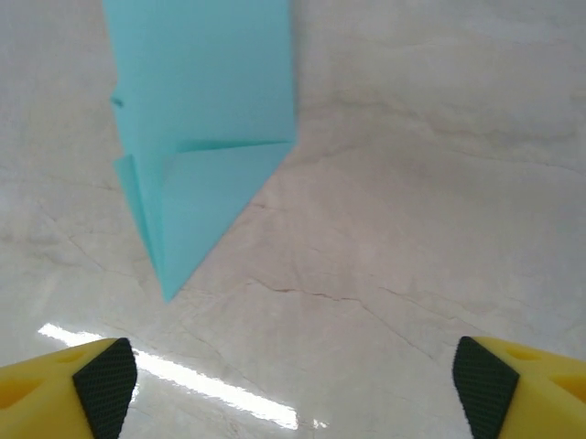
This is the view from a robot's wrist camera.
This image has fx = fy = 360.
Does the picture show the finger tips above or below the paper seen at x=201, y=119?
below
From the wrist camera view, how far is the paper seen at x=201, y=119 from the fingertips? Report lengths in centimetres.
~16.8 centimeters
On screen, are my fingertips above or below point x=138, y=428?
above
